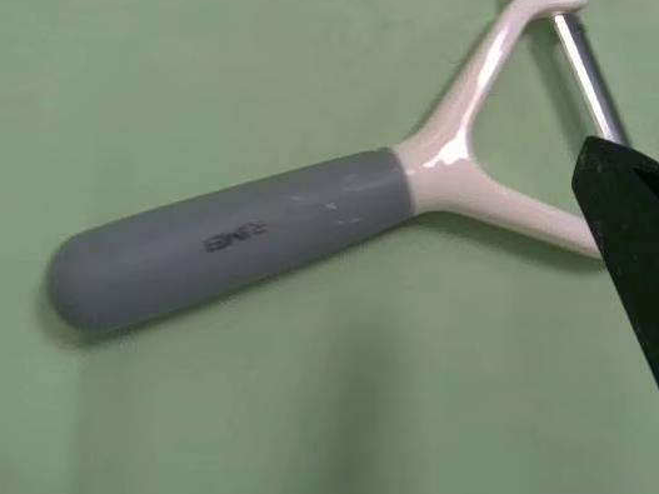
| pixel column 513, row 353 distance to camera | 7.9 inches. |
| range to pixel column 343, row 6 | 8.1 inches. |
| point-to-point distance the peeler @ column 343, row 170–pixel column 513, row 353 | 2.4 inches. |
| the peeler @ column 343, row 170 z-depth | 7.3 inches. |
| depth to pixel column 510, row 335 | 7.9 inches. |
| lens-to-pixel column 321, row 280 distance | 7.9 inches. |
| distance between pixel column 321, row 280 and pixel column 510, row 335 | 1.8 inches. |
| direct distance pixel column 159, row 119–pixel column 562, row 165 | 3.9 inches. |
